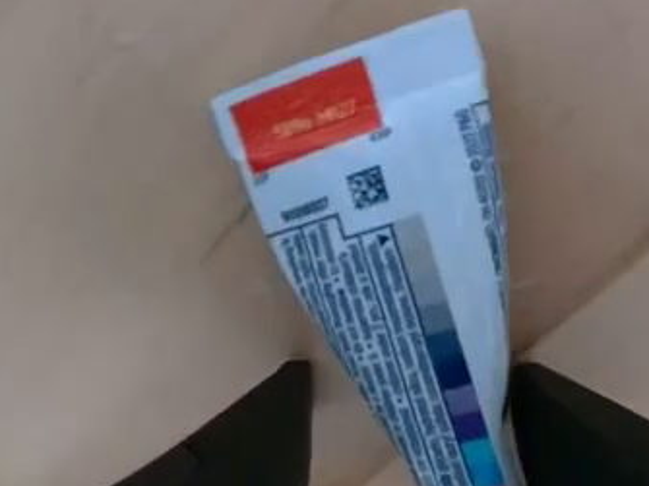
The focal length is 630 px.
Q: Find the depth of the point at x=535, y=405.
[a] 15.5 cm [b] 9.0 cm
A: b
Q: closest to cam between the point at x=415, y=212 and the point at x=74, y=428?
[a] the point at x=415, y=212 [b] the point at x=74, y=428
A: a
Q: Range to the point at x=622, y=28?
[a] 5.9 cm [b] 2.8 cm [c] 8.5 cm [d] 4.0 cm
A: c
